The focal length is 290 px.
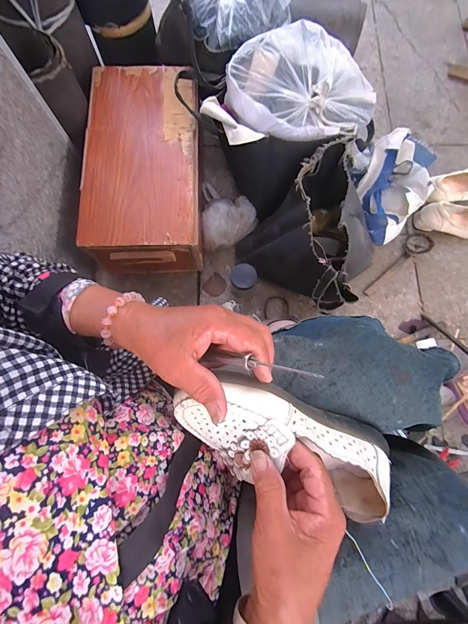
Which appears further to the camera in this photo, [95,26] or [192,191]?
[95,26]

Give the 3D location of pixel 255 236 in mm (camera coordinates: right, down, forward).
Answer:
(52, -185, 722)

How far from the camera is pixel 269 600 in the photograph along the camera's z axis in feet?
0.649

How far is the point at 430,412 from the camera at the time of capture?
1.032 ft

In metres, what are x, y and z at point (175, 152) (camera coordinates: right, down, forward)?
(-0.131, -0.353, 0.653)

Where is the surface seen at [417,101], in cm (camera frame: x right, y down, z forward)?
(57.3, -65.8, 92.1)

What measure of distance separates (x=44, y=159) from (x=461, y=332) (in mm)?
1055

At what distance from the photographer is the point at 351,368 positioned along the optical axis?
1.029ft

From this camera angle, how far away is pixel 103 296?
10.21 inches

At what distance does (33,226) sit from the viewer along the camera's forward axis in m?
0.549

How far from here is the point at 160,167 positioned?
0.650 meters

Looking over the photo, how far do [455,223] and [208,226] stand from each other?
658mm

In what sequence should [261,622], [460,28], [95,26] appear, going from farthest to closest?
[460,28] > [95,26] > [261,622]

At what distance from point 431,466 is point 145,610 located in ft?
1.058

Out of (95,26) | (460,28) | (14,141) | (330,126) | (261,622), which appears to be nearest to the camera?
(261,622)

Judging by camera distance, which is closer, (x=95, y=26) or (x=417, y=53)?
(x=95, y=26)

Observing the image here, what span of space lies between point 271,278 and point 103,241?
15.58 inches

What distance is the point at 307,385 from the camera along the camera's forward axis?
31.7cm

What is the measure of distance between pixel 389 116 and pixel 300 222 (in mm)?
643

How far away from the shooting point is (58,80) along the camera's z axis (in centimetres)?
60.1

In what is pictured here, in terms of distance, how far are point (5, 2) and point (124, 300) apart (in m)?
0.746

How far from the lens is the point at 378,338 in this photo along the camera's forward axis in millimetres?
352

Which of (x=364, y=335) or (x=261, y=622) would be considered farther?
(x=364, y=335)
